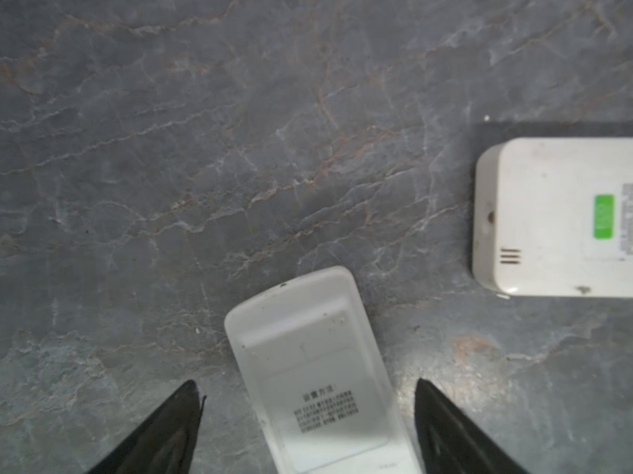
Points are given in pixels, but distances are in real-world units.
Going straight from the spot at 256,217 to the spot at 500,160 covers 97 mm.
The camera's distance to the spot at 373,446 comes out to 103 mm.
In this image, the depth of the spot at 256,217 is roughly 117 mm.
As the crow flies, the spot at 373,446 to the spot at 136,49 is 185 mm.
The estimated distance from the spot at 604,316 to the spot at 387,34 is 146 mm.
The distance between the lens and the spot at 604,316 is 118 mm.
Looking through the camera, the spot at 387,34 is about 115 mm away.
